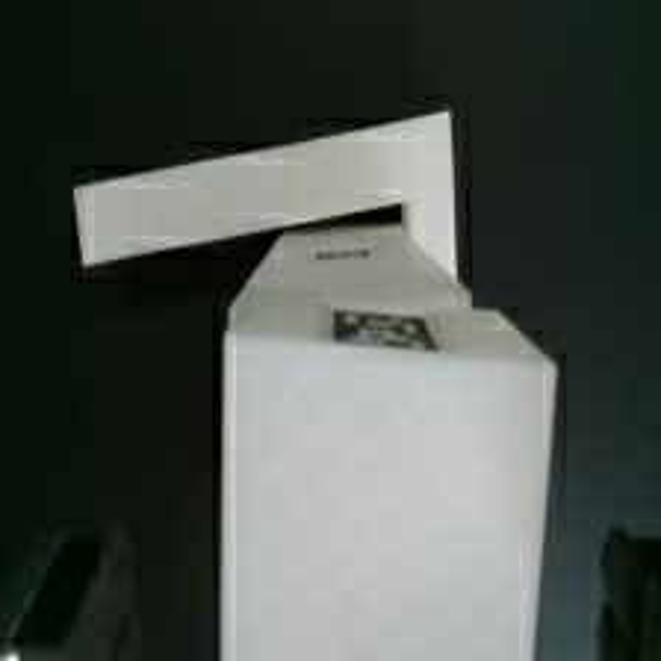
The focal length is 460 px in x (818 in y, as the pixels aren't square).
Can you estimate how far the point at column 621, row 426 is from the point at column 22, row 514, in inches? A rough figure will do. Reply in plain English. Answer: Roughly 13 inches.
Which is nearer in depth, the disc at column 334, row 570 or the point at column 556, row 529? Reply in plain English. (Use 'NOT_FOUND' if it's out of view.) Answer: NOT_FOUND
